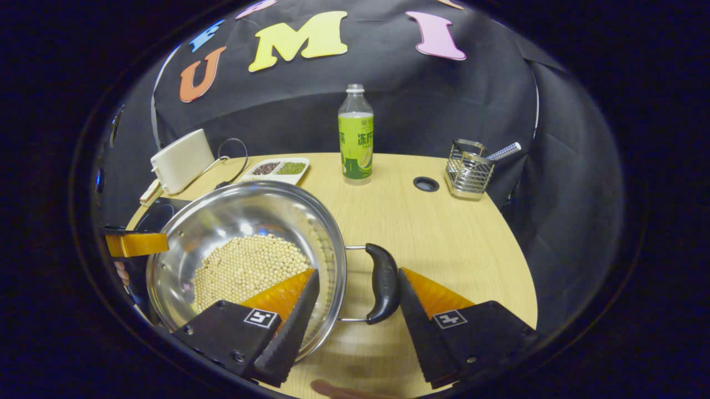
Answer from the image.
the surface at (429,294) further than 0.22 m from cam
Nope.
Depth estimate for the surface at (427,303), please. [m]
0.085 m.
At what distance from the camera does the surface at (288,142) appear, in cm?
56.6 cm, roughly.
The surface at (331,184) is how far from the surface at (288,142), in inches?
Straight line: 13.9 in.
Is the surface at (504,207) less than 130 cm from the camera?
Yep.
